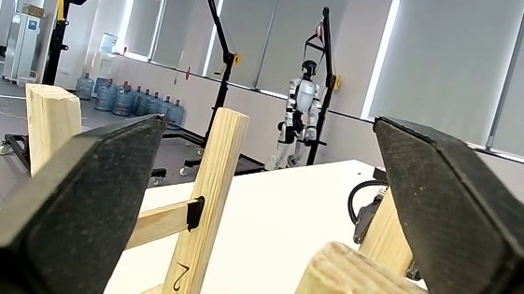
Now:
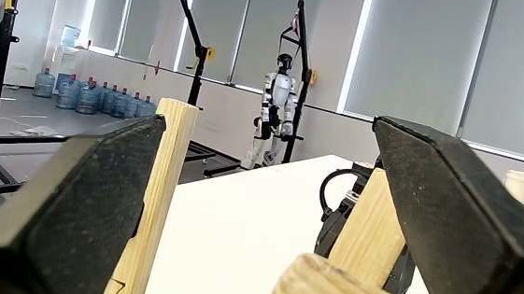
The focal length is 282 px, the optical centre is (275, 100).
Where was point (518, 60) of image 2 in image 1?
out of view
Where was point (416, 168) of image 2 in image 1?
on the gripper
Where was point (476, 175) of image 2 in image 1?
on the gripper
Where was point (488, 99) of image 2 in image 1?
[521, 108]
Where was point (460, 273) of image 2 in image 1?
on the gripper
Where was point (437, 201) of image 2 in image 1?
on the gripper
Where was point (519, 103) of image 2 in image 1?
out of view
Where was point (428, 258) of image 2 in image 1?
on the gripper
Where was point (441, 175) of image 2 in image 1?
on the gripper
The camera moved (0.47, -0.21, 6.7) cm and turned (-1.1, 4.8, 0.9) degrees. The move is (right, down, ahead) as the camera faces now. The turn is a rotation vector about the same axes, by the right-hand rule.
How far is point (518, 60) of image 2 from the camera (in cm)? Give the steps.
Same point in image 1: out of view, so can't triangulate
Depth ≈ 212.9 cm
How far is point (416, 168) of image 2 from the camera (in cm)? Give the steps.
Same point in image 1: it moves with the camera, so can't triangulate
Depth ≈ 8.2 cm
